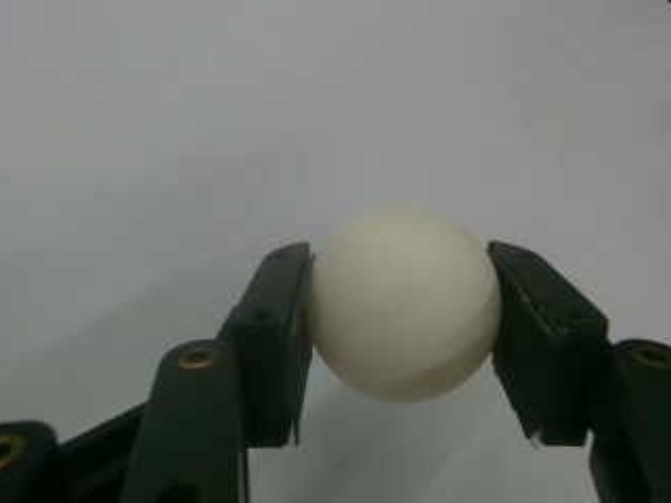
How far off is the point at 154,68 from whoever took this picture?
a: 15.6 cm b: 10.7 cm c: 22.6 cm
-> c: 22.6 cm
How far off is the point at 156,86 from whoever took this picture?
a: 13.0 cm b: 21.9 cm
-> b: 21.9 cm
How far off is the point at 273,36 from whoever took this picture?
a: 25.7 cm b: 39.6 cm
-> a: 25.7 cm
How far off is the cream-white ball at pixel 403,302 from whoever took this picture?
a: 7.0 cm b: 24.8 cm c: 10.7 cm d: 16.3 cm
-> a: 7.0 cm
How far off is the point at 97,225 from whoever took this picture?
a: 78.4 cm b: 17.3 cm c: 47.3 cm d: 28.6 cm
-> b: 17.3 cm
